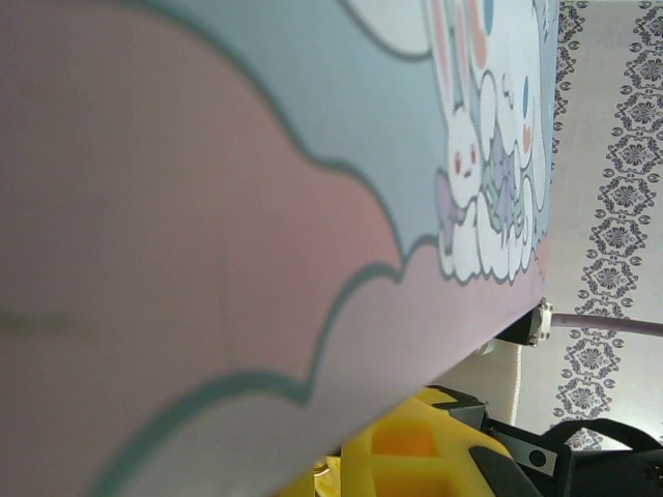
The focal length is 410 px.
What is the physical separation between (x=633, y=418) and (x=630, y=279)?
0.199 m

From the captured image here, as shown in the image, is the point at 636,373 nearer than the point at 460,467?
No

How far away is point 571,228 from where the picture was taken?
599mm

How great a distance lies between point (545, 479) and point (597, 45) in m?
0.664

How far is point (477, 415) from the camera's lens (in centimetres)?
14.7

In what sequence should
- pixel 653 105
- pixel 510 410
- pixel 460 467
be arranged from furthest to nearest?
pixel 653 105
pixel 510 410
pixel 460 467

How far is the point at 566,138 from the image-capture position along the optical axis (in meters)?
0.601

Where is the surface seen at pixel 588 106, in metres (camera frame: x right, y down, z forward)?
(0.389, -0.215, 0.593)

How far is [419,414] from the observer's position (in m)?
0.074

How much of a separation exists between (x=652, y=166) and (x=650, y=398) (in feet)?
1.076

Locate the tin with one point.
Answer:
(258, 208)

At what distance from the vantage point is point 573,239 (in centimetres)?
59.8

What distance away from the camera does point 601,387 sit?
23.05 inches

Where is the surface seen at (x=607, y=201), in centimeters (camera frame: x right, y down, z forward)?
(41.1, -7.3, 58.5)

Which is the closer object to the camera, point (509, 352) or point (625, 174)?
point (509, 352)

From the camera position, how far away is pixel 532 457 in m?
0.160

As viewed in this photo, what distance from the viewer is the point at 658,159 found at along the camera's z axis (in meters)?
0.568

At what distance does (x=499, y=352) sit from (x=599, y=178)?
537 mm
